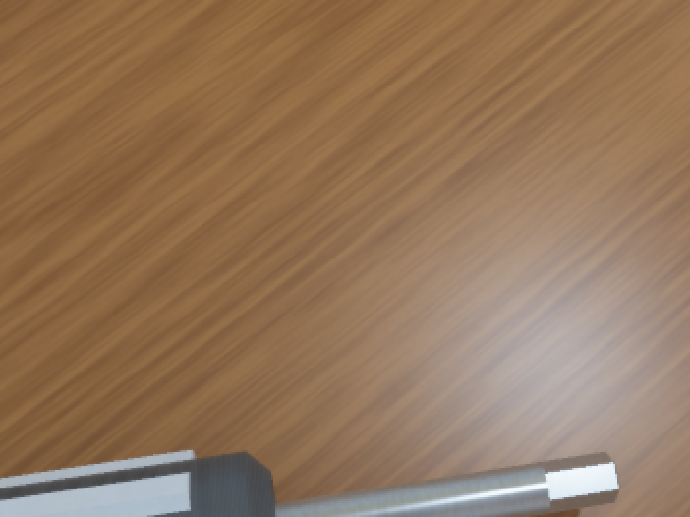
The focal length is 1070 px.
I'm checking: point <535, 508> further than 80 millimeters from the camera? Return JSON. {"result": true}
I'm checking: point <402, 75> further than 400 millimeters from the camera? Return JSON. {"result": false}
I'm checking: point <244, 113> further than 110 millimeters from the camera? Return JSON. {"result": true}
